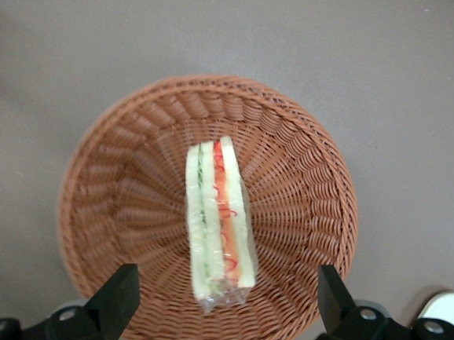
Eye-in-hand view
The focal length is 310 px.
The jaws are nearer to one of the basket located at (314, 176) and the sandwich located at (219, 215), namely the sandwich.
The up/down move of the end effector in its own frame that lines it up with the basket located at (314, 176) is 2.1 cm up.
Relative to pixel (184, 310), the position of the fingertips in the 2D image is higher.
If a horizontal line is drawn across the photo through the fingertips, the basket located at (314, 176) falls above it.
